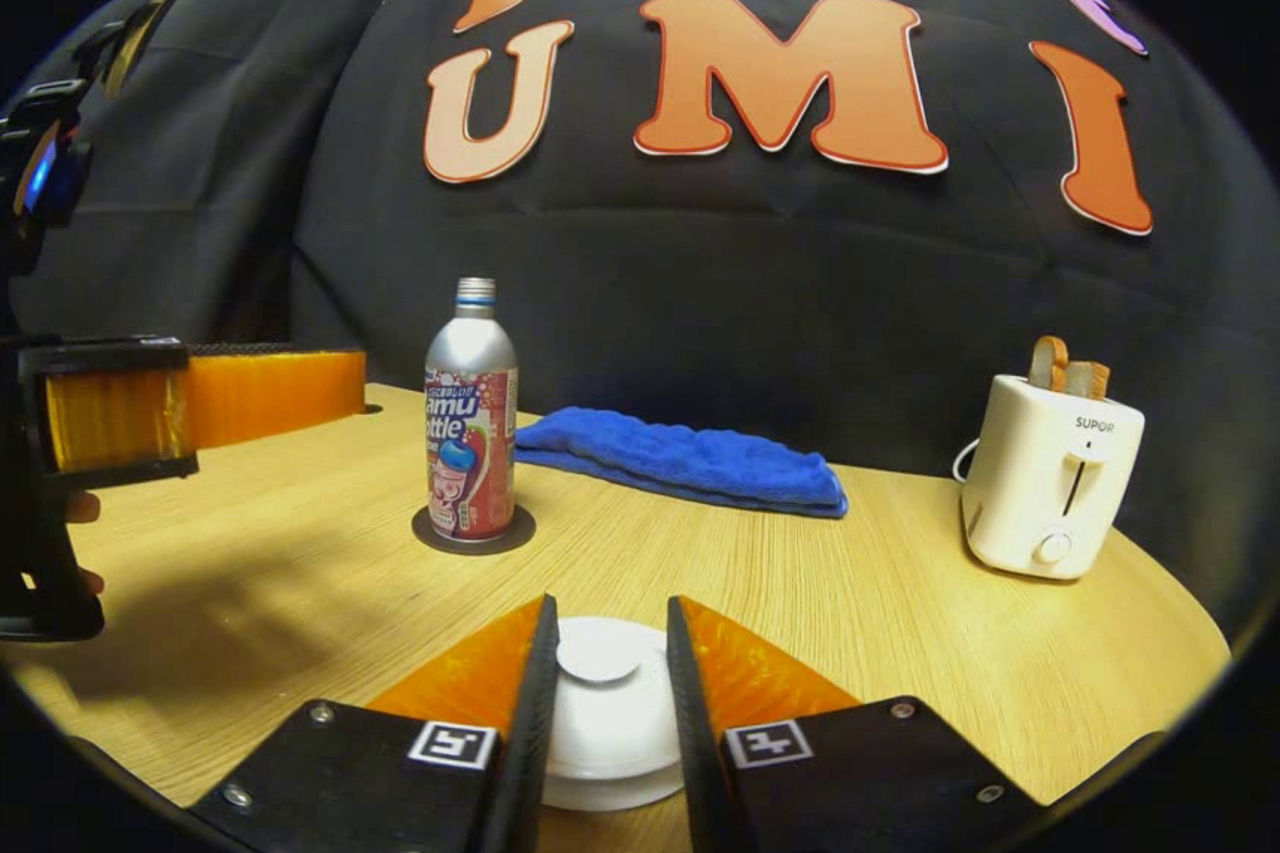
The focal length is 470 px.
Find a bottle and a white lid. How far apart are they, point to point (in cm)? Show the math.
Bottle: pixel (473, 358), depth ≈ 27.9 cm
White lid: pixel (612, 731), depth ≈ 8.9 cm
Difference across the image ≈ 14.5 cm
Depth difference = 27.9 − 8.9 = 19.0 cm
Distance = √(difference across the image² + depth difference²) = √(14.5² + 19.0²) = 23.9 cm
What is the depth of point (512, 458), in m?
0.32
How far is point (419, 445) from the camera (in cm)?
51.7
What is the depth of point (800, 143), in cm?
43.0
